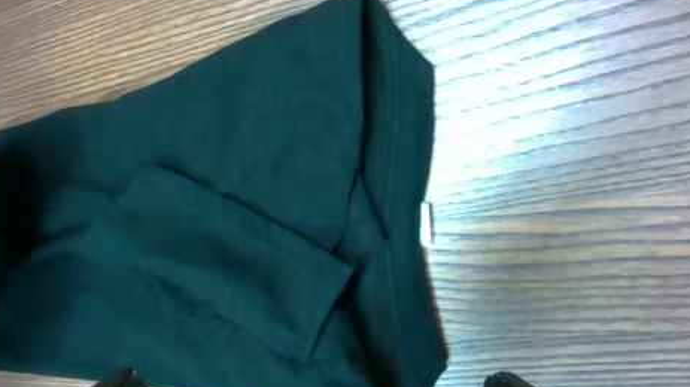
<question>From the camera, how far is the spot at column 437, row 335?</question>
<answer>The depth is 29.1 cm.</answer>
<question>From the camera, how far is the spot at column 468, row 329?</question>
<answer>The depth is 28.6 cm.</answer>
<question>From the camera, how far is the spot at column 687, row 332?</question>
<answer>The depth is 25.6 cm.</answer>
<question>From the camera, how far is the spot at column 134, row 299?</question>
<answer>The depth is 35.1 cm.</answer>
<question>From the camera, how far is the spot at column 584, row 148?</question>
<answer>The depth is 26.4 cm.</answer>
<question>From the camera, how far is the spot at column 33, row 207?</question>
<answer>The depth is 36.4 cm.</answer>
